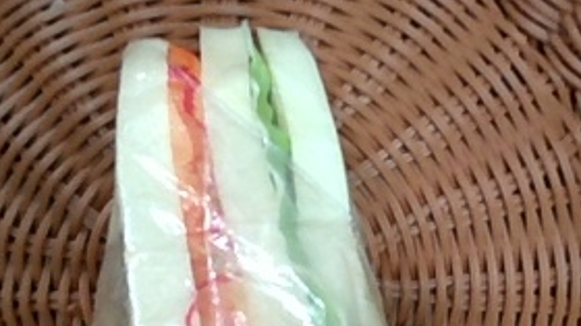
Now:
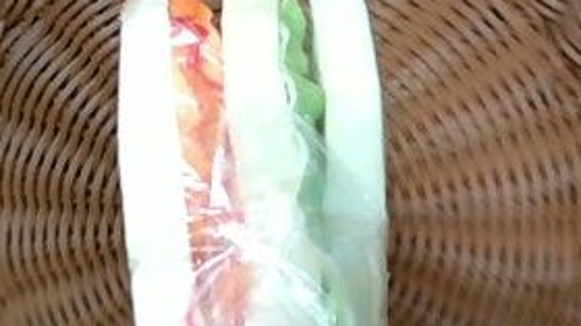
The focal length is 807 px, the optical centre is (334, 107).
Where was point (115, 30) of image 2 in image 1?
[66, 45]
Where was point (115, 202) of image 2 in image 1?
[47, 256]
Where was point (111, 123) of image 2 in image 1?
[50, 158]
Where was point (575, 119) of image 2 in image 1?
out of view
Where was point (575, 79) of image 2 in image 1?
out of view
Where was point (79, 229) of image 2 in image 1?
out of view
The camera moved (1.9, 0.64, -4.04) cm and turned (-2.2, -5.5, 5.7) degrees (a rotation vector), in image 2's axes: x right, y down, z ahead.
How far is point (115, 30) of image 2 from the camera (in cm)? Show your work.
Match in image 1: (66, 45)
Lens distortion: small
Without the rotation = (66, 45) rotated by (2.2, 5.5, -5.7) degrees = (143, 38)
Parallax in x = 143 - 115 = 28 px
Pixels from centre = 143 - 334 = -191 px
Depth = (focal length * move right - pixels from centre * move ahead) / parallax = (807 * 1.9 - (-191) * (-4.04)) / 28 = (1533.3 - 771.64) / 28 = 761.66 / 28 = 27.2 cm
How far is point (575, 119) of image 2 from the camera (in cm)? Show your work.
Match in image 1: out of view, so can't triangulate
Depth: about 26.2 cm
